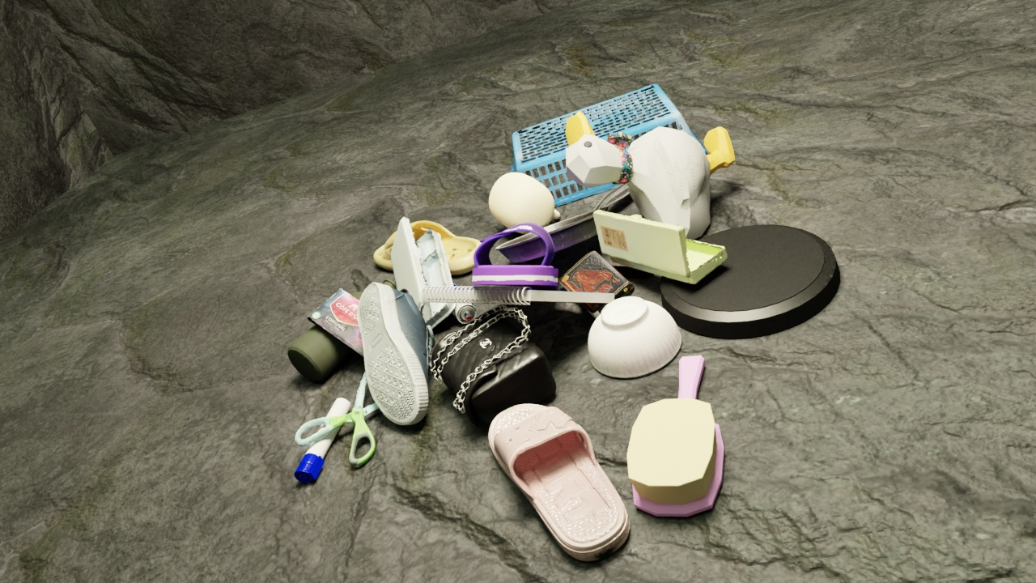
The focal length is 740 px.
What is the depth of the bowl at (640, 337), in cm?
92.8
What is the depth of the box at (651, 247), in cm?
101.4
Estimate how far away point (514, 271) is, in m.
0.972
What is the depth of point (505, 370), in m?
0.877
